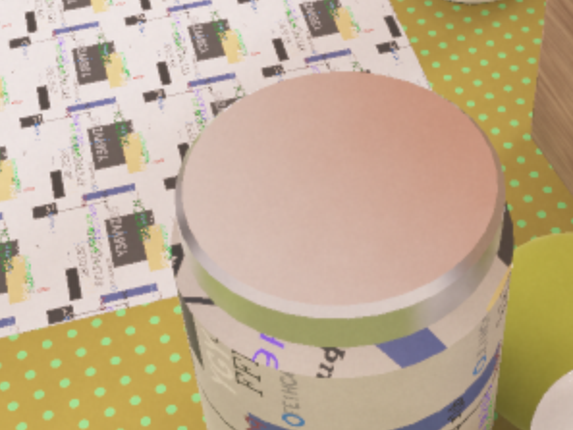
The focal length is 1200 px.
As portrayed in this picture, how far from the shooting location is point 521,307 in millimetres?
366

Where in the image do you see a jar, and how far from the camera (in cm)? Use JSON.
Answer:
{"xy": [346, 324], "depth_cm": 26.0}

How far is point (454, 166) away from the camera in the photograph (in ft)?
0.93

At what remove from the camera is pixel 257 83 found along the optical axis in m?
0.52

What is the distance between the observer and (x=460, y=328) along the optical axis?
275 mm
